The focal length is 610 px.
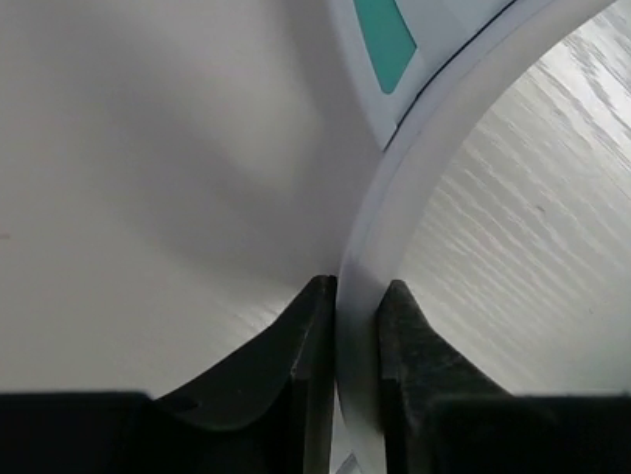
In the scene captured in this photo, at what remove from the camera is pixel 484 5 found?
0.105 metres

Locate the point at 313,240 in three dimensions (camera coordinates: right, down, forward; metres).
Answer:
(0.000, 0.001, 0.150)

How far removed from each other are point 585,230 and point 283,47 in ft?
0.287

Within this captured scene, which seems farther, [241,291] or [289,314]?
[241,291]

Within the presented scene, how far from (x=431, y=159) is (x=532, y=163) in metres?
0.043

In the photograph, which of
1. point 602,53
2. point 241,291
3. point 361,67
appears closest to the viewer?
point 361,67

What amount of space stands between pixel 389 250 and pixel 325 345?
0.022m

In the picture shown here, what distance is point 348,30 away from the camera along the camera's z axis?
0.109m

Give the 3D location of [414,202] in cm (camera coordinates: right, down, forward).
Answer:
(1.9, -0.7, 11.6)

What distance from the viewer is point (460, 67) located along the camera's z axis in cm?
10.7

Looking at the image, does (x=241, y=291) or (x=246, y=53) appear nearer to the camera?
(x=246, y=53)

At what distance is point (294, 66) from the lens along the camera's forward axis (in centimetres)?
13.5

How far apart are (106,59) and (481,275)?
101 millimetres

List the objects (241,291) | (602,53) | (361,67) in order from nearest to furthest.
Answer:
(361,67), (602,53), (241,291)

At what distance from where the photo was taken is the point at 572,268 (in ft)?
0.503

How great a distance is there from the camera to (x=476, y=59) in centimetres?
10.6

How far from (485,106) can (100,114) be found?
0.274 feet

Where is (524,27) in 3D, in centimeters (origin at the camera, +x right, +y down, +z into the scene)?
(3.7, -3.7, 10.4)

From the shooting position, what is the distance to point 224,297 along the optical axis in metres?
0.155

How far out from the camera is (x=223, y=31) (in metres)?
0.132

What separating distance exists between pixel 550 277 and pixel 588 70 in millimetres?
53

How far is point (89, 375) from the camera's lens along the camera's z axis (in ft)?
0.535

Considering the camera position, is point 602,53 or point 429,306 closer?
point 602,53
